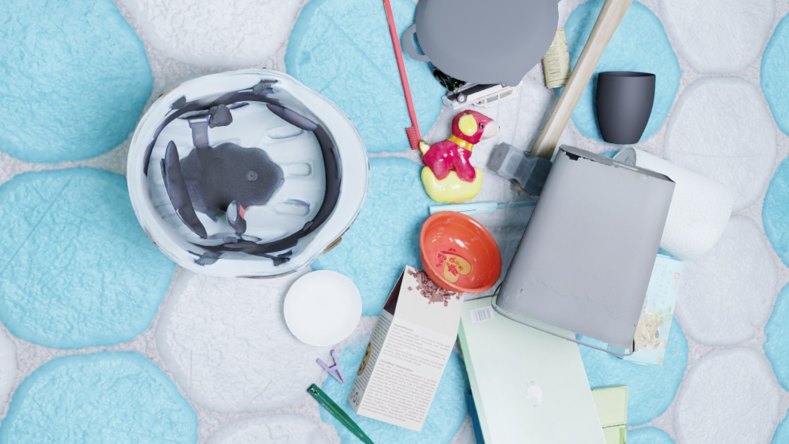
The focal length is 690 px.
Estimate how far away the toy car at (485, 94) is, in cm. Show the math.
Opposite edges: (443, 97), (515, 91)
Actual size ~ 10.4 cm
Apparent size = sqrt((515 - 443)**2 + (97 - 91)**2) = 72 px
Distance = focal length * actual size / apparent size = 690 * 10.4 / 72 = 99.7 cm
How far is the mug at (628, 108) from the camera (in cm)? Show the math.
Opposite edges: (625, 71), (625, 144)
Actual size ~ 11.1 cm
Apparent size = 144 - 71 = 73 px
Distance = focal length * actual size / apparent size = 690 * 11.1 / 73 = 104.9 cm
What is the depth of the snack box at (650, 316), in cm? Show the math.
Opposite edges: (676, 260), (640, 364)
Actual size ~ 17.5 cm
Apparent size = sqrt((676 - 640)**2 + (364 - 260)**2) = 110 px
Distance = focal length * actual size / apparent size = 690 * 17.5 / 110 = 109.8 cm
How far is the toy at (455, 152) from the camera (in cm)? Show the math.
Opposite edges: (460, 112), (460, 203)
Actual size ~ 12.7 cm
Apparent size = 203 - 112 = 91 px
Distance = focal length * actual size / apparent size = 690 * 12.7 / 91 = 96.3 cm
